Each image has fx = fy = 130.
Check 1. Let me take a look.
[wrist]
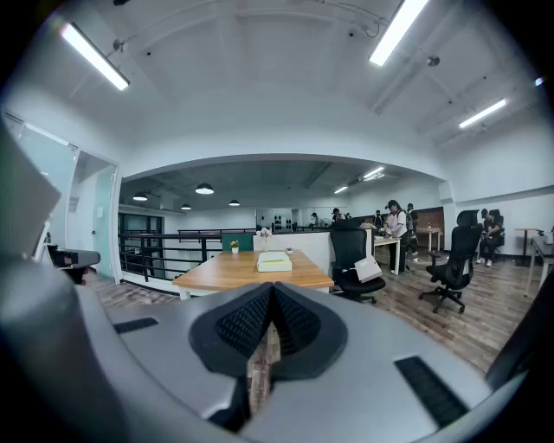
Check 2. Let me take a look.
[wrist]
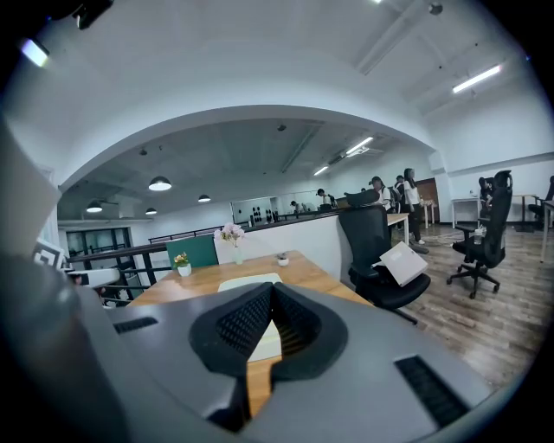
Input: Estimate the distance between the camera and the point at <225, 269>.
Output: The distance between the lens and the point at <225, 269> is 80 cm.
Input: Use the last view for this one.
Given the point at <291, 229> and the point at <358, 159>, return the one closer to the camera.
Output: Checking the point at <291, 229> against the point at <358, 159>, the one with less depth is the point at <291, 229>.
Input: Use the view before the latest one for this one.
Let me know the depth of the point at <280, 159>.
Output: The point at <280, 159> has a depth from the camera of 197 cm.
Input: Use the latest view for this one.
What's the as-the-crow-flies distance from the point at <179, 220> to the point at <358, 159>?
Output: The distance of the point at <179, 220> from the point at <358, 159> is about 806 cm.
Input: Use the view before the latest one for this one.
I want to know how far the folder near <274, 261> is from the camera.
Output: The camera is separated from the folder near <274, 261> by 93 cm.
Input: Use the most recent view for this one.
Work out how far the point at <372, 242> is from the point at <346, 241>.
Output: Measured in 3D, the distance from the point at <372, 242> to the point at <346, 241> is 24 cm.
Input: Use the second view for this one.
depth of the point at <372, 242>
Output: The point at <372, 242> is at a depth of 100 cm.
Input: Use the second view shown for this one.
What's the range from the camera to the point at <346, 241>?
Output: The point at <346, 241> sits 112 cm from the camera.
